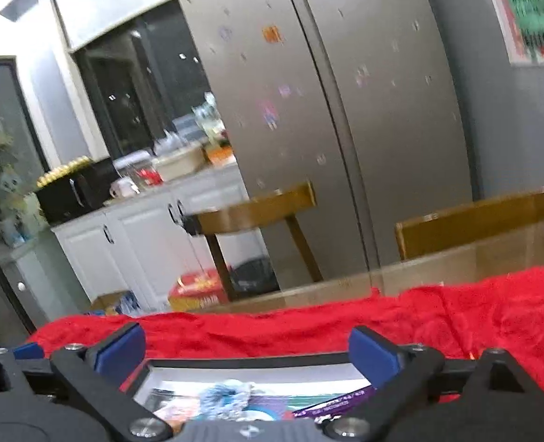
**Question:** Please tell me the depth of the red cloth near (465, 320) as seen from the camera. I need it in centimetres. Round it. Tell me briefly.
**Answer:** In camera coordinates, the red cloth near (465, 320) has a depth of 33 cm.

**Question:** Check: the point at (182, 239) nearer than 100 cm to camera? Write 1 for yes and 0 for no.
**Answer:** 0

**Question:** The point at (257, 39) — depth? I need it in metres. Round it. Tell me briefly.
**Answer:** The point at (257, 39) lies at roughly 1.16 m from the camera.

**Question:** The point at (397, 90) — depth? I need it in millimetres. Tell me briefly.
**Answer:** From the lens, the point at (397, 90) is about 1191 mm away.

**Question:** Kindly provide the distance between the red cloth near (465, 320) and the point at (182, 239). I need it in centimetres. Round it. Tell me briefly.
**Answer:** The distance of the red cloth near (465, 320) from the point at (182, 239) is about 169 cm.

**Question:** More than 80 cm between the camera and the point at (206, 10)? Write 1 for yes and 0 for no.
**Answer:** 1

